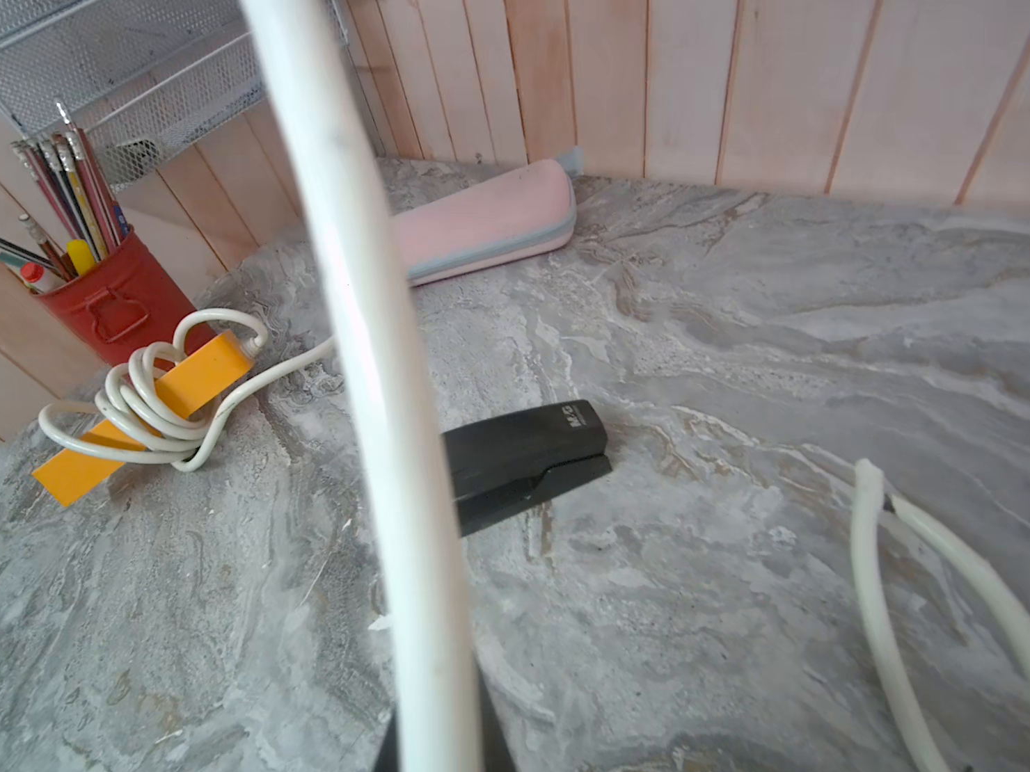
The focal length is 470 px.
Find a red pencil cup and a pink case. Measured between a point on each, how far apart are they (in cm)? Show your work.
Red pencil cup: at (122, 308), depth: about 39.0 cm
Pink case: at (506, 218), depth: about 35.6 cm
Gap in the image plane: about 32.2 cm
Depth gap = 39.0 - 35.6 = 3.4 cm
Straight-line distance = sqrt(gap in the image plane^2 + depth gap^2) = sqrt(32.2^2 + 3.4^2) = 32.4 cm
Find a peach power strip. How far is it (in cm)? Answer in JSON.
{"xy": [219, 363], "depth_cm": 33.4}
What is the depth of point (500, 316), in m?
0.344
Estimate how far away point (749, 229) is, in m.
0.312
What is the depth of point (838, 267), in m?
0.268
